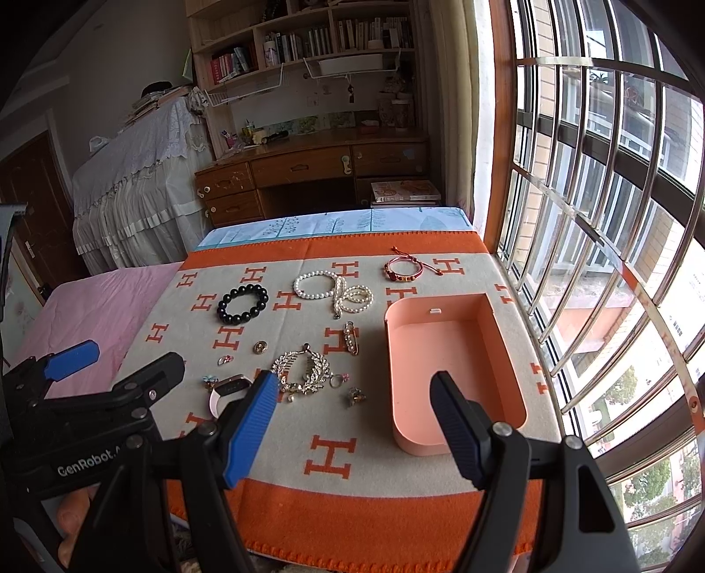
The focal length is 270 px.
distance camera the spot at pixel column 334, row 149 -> 1.056 m.
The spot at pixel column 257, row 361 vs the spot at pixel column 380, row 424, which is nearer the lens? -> The spot at pixel column 380, row 424.
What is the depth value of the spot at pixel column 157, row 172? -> 1.081 m.
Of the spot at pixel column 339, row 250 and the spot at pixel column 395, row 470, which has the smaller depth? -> The spot at pixel column 395, row 470.
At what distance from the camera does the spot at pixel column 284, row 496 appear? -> 0.211 m.
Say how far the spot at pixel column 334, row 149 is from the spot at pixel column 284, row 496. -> 1.216 m.
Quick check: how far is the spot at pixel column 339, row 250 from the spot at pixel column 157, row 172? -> 1.376 m.
